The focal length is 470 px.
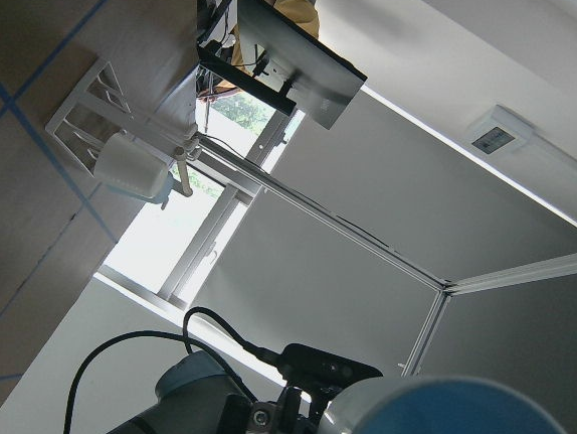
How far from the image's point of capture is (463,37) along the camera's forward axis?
2.21 m

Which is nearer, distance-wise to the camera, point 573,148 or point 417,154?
point 573,148

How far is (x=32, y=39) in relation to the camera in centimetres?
51.7

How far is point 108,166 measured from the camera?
25.52 inches

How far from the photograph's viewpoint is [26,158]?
638 mm

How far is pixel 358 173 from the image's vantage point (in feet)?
9.20

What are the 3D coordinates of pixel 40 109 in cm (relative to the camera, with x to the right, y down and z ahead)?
(-31.9, -13.8, 60.5)

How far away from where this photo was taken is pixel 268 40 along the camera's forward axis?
106.7cm

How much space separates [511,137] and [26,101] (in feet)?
8.10

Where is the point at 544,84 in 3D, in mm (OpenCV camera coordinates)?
(1196, -620, 2196)

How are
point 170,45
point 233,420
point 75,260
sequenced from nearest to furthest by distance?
1. point 233,420
2. point 170,45
3. point 75,260

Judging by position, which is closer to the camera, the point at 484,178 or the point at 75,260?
the point at 75,260

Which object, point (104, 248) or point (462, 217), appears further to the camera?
point (462, 217)

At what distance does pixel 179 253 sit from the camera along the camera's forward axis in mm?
2741

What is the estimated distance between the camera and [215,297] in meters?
2.48

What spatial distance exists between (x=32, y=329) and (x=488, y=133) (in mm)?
2370

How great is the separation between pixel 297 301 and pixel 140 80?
1.86 m

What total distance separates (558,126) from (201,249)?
201.6cm

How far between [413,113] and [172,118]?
2116 millimetres

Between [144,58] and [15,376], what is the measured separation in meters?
0.83

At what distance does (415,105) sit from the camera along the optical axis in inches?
111.89

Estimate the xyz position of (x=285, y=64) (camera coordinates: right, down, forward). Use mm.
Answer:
(-6, -364, 1133)

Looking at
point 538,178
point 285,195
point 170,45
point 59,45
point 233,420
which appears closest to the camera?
point 233,420
